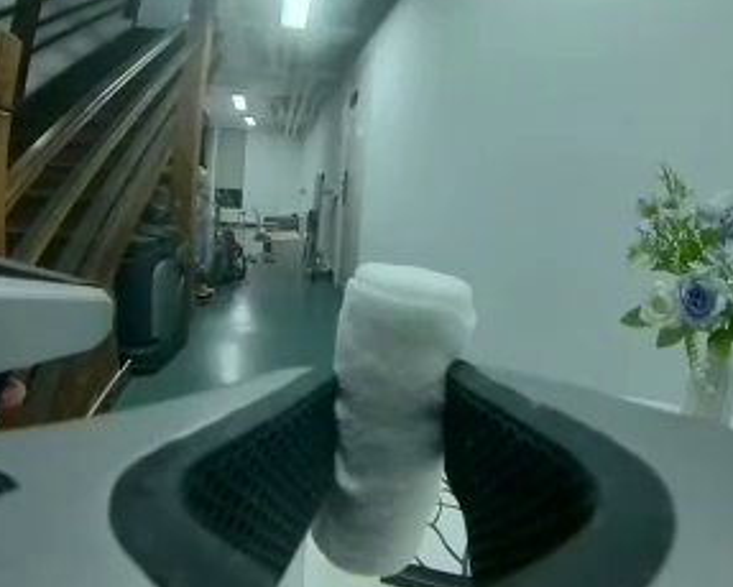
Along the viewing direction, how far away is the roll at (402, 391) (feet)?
0.4
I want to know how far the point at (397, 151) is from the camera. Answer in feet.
6.3
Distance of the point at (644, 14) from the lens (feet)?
1.5
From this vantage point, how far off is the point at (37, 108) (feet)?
6.6
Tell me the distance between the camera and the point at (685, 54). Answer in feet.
1.4
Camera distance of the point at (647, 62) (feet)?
1.6
